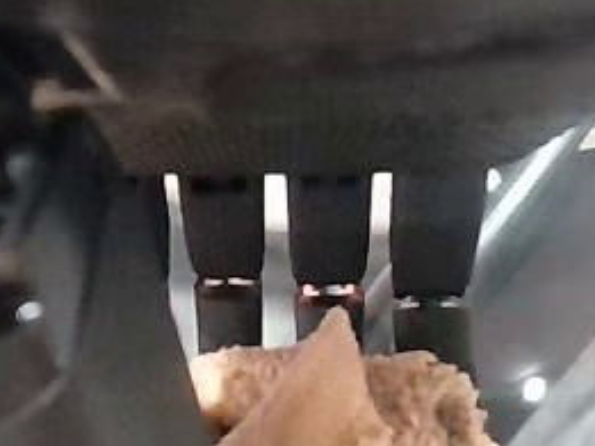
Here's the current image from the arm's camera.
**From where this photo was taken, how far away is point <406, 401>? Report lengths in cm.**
About 9.9 cm.

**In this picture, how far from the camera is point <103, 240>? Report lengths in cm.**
About 6.2 cm.

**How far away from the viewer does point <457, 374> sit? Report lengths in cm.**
About 10.5 cm.

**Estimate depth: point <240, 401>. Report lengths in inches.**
About 4.1 in.

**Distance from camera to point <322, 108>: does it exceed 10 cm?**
No.

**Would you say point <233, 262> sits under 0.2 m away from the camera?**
Yes.

